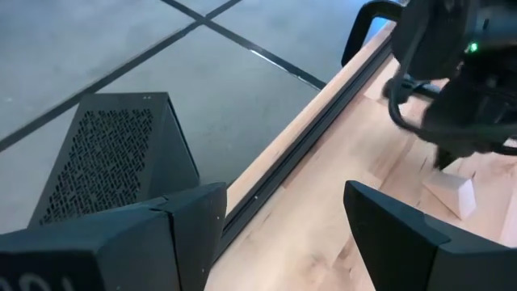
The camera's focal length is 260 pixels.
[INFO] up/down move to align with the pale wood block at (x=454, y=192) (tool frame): Down: 10.4 centimeters.
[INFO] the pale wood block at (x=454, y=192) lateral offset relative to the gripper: Right: 22.6 centimeters.
